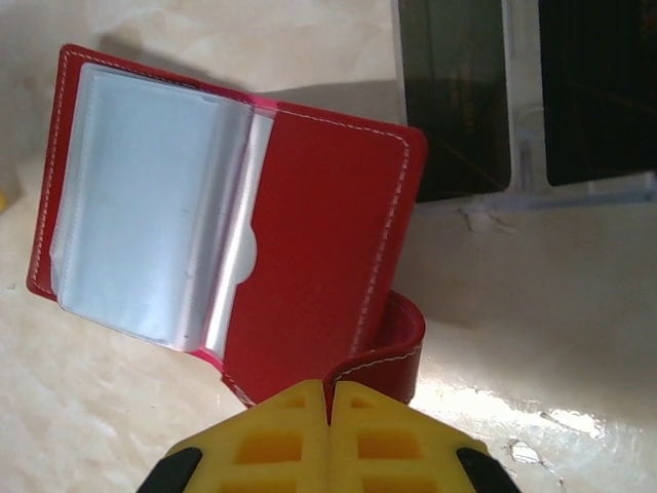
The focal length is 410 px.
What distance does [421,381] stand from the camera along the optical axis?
133mm

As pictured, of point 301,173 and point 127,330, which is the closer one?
point 301,173

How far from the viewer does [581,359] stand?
114 mm

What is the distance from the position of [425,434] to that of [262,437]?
2.8 centimetres

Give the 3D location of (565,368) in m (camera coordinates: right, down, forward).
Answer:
(0.069, 0.034, 0.116)

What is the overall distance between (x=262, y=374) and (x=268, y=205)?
0.056m

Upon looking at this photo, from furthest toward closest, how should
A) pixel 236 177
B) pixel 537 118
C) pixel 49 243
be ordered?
pixel 49 243
pixel 236 177
pixel 537 118

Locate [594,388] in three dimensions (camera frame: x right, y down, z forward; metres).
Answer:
(0.076, 0.039, 0.114)

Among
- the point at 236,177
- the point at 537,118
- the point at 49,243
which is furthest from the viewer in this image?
the point at 49,243

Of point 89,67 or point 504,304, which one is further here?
point 89,67

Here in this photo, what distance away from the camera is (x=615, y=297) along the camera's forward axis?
0.110 meters

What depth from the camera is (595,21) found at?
0.103m

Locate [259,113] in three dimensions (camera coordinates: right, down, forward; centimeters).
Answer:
(-2.3, -4.6, 13.4)

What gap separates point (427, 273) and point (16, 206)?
0.203 m

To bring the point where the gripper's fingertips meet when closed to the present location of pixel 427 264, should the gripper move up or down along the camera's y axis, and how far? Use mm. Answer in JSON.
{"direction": "up", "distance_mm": 31}

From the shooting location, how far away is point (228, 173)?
139 mm

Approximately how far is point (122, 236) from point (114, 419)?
0.097m

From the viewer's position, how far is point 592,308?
112 mm

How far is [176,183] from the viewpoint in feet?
0.467

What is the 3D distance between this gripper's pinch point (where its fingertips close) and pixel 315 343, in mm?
30

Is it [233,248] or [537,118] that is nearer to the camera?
[537,118]

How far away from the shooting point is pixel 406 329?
11.6cm

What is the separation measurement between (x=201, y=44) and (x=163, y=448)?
6.74 inches

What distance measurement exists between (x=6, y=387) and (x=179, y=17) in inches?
8.43

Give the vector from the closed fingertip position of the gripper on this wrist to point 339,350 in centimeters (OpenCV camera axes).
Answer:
(0.2, -0.6, 2.5)

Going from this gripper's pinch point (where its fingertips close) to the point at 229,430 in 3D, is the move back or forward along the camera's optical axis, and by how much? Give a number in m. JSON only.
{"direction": "back", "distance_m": 0.024}

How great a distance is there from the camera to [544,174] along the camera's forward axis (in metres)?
0.113
